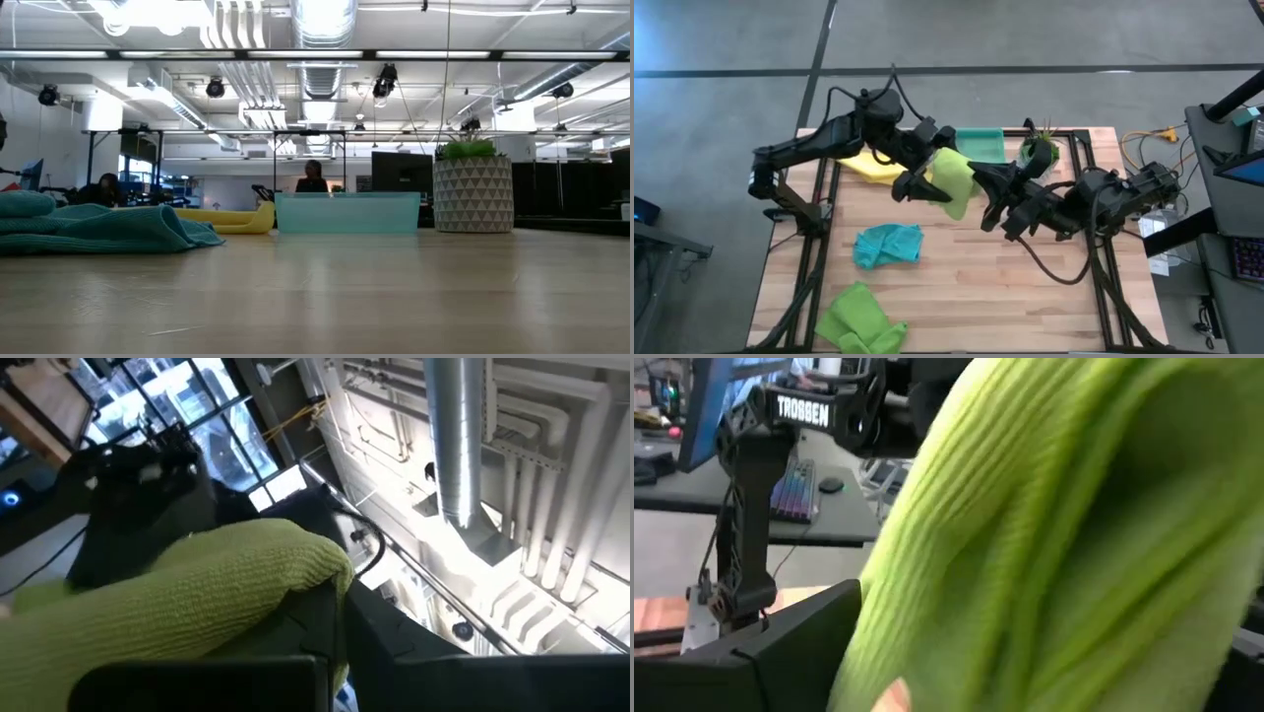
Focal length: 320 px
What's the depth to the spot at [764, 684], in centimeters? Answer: 6.1 cm
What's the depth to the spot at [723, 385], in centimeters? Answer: 63.4 cm
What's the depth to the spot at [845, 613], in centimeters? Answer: 9.4 cm
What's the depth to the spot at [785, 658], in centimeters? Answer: 6.7 cm
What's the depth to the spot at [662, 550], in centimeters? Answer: 177.6 cm
